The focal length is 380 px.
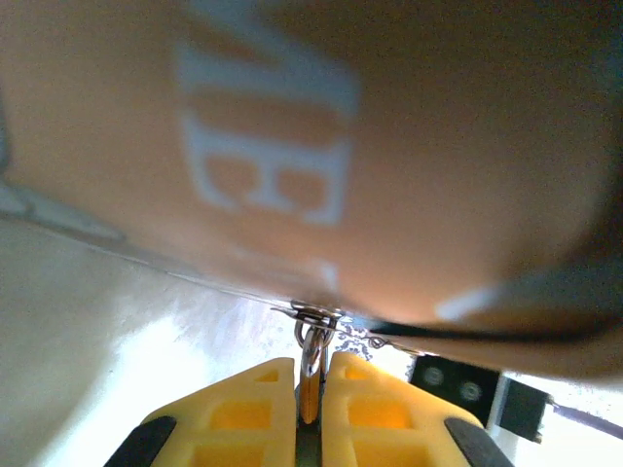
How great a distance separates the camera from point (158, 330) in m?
0.10

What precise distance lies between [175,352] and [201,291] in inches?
0.83

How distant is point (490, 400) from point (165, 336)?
0.486 ft

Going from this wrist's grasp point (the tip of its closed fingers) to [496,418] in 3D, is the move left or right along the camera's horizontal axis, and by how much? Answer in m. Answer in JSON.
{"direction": "right", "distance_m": 0.085}

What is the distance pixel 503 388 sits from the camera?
0.571ft

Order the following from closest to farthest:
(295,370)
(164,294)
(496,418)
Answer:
1. (295,370)
2. (164,294)
3. (496,418)

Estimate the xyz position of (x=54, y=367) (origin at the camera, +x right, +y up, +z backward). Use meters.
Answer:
(-0.046, -0.024, -0.070)

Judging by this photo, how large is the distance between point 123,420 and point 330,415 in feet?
0.21

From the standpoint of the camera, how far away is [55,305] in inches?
2.63

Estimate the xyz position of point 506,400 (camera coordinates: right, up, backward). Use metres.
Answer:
(0.092, -0.074, -0.172)

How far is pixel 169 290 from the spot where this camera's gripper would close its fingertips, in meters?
0.04

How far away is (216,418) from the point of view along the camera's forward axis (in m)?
0.07

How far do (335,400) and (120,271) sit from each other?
2.07 inches

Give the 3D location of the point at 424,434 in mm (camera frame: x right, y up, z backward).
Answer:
(19, -31, -59)

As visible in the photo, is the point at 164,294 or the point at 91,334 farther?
the point at 164,294

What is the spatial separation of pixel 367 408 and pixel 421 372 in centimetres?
13.6

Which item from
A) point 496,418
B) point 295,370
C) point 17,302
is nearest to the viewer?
point 17,302

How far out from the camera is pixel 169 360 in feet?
0.38

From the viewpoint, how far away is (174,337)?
4.60 inches

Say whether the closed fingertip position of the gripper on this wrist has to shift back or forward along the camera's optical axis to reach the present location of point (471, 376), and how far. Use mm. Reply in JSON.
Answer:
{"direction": "forward", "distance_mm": 89}

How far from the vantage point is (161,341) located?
10.8cm

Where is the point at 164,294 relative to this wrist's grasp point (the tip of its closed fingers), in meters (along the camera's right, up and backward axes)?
(-0.039, 0.018, -0.011)

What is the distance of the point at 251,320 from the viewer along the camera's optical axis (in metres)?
0.20

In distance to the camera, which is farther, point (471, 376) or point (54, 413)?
point (471, 376)

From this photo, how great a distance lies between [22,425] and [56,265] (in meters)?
0.03

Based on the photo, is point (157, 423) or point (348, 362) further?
point (348, 362)

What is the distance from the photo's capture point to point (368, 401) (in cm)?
7.1
